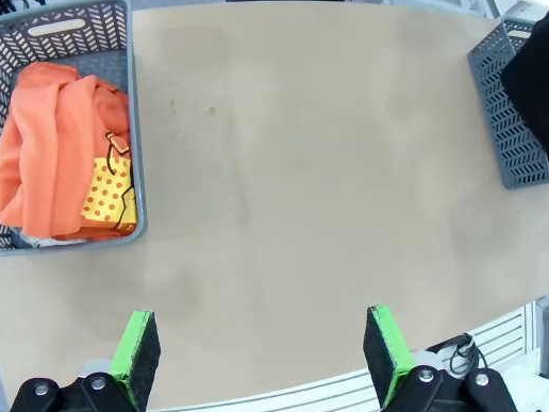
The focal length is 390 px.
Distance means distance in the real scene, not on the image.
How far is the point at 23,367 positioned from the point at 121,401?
0.506 metres

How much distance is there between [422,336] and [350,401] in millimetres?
221

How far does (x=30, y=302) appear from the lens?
1.469 feet

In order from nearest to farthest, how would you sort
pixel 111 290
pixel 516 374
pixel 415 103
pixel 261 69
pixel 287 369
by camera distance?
pixel 111 290, pixel 287 369, pixel 261 69, pixel 415 103, pixel 516 374

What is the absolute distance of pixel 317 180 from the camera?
1.816 feet

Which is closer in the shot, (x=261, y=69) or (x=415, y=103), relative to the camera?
(x=261, y=69)

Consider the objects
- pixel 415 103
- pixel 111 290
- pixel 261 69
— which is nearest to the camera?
pixel 111 290

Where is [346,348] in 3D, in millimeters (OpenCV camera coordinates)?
(107, 210, 534)

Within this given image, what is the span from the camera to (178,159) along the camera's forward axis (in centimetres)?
51.5

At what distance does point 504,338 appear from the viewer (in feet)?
2.510

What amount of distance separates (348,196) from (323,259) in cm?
9.9

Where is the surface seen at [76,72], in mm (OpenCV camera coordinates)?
(-276, -186, 465)

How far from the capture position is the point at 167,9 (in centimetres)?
53.9

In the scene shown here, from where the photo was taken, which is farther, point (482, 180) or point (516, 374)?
point (516, 374)

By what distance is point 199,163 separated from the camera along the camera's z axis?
521 mm

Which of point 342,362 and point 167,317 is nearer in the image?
point 167,317

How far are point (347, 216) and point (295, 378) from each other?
9.73 inches

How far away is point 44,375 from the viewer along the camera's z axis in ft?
1.440

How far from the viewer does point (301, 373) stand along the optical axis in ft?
1.696

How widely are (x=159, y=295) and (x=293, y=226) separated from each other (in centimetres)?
20.8

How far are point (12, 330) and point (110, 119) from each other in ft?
1.106

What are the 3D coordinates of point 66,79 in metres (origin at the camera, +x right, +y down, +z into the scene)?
(-0.278, -0.170, 0.444)

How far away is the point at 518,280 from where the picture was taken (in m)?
0.618
